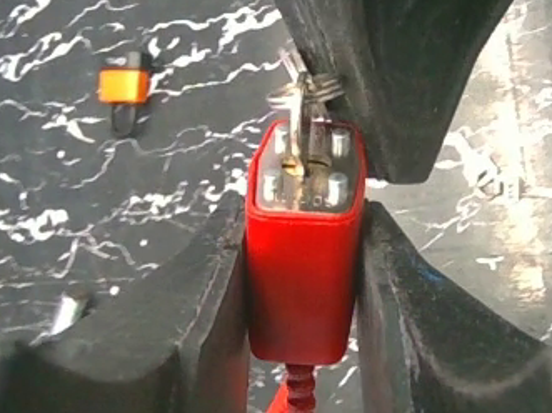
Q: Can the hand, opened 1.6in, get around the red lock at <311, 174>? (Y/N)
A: Y.
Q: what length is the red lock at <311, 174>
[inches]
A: About 1.6in.
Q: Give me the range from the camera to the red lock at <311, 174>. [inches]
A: About 4.5in.
